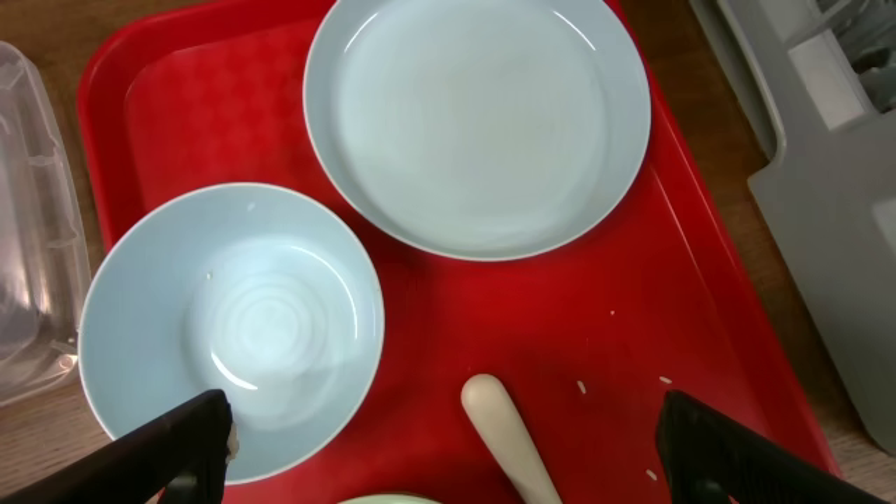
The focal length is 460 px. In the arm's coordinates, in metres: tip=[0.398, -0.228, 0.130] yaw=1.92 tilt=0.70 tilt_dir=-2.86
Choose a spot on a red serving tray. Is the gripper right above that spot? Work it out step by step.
Red serving tray: at (626, 310)
Going straight down, the gripper lands at: (429, 385)
Gap right in the image ≈ 0.104 m
Gap up in the image ≈ 0.040 m
Image right, in the arm's axes = (cos(yaw), sin(yaw)) = (cos(1.92), sin(1.92)) = (-0.342, 0.940)
Image up, in the arm's axes = (-sin(yaw), cos(yaw)) = (-0.940, -0.342)
Move = gap right * image right + gap up * image up = 0.104 * (-0.342, 0.940) + 0.040 * (-0.940, -0.342) = (-0.073, 0.084) m
Goal = tip + move = (0.398, -0.228) + (-0.073, 0.084) = (0.325, -0.144) m
Length of the move = sqrt((-0.073)^2 + 0.084^2) = 0.111 m
Lined up (within 0.02 m)? 0.111 >= 0.02, so no
